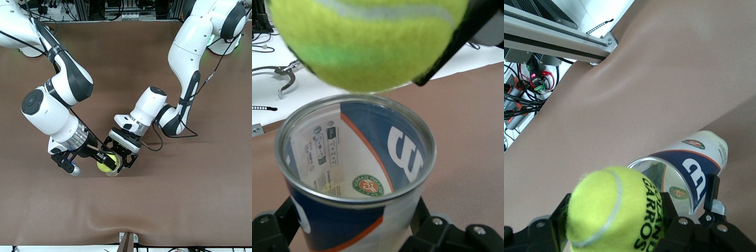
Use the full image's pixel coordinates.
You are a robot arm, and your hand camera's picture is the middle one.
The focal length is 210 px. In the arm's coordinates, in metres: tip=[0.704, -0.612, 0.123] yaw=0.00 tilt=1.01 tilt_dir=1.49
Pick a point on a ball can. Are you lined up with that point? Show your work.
Ball can: pixel (358, 172)
Where the gripper would land, going straight down: (357, 204)
Offset right in the image ~ 0.000 m
Offset up in the image ~ 0.020 m
Image right, in the arm's axes = (cos(yaw), sin(yaw)) = (cos(0.00), sin(0.00)) = (1.000, 0.000)
Image up, in the arm's axes = (-sin(yaw), cos(yaw)) = (0.000, 1.000)
Move = offset right * image right + offset up * image up = 0.000 * (1.000, 0.000) + 0.020 * (0.000, 1.000) = (0.000, 0.020) m
Target = tip + move = (0.704, -0.612) + (0.000, 0.020) = (0.704, -0.592) m
Distance to move = sqrt(0.000**2 + 0.020**2) = 0.02000 m
Lined up (within 0.02 m)? 0.02000 >= 0.02, so no
